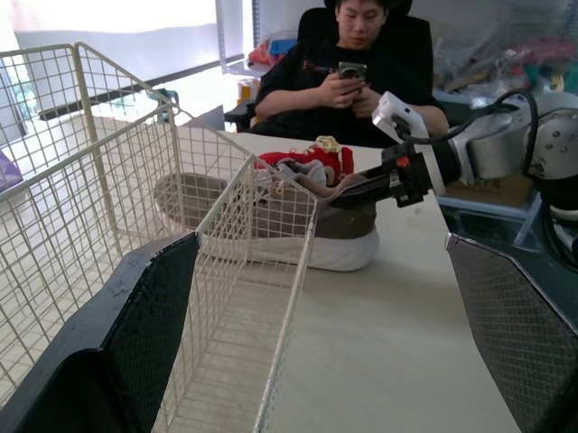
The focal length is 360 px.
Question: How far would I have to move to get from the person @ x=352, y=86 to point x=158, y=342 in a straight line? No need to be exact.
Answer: Approximately 94cm.

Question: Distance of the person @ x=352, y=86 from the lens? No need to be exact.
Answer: Approximately 92cm.

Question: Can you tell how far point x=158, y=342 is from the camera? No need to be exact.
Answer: Approximately 7cm.

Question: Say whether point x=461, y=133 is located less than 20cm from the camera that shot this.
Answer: No.

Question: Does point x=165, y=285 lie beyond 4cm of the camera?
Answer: Yes.

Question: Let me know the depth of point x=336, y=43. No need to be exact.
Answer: Approximately 119cm.

